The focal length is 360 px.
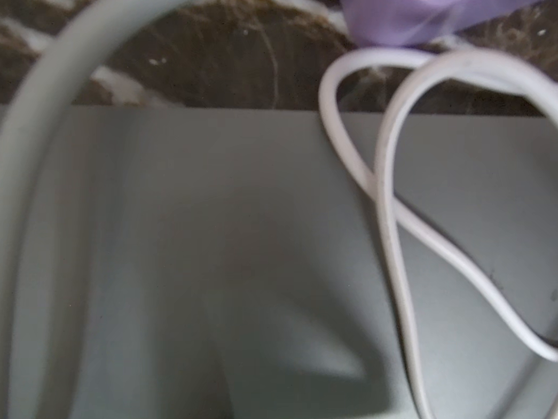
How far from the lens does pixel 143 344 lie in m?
0.09

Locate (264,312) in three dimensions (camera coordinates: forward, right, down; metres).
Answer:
(0.092, -0.003, 0.025)

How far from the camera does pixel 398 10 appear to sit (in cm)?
8.1

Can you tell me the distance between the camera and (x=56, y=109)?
70 millimetres

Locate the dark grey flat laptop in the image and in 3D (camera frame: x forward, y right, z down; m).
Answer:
(203, 219), at (0.090, -0.018, 0.003)

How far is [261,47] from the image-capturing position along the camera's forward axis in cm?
10.2

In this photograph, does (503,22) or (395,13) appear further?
(503,22)

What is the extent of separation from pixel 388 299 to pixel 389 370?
0.02m

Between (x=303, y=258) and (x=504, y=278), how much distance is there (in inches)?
2.45

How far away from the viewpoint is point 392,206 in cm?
8.8

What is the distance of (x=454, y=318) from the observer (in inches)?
3.86

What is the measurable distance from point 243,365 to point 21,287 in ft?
0.17

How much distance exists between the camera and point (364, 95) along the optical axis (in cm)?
10.5

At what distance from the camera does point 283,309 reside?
0.09m

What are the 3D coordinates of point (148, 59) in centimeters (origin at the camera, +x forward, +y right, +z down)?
(10.0, -3.2, -3.5)

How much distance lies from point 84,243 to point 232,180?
0.04 metres
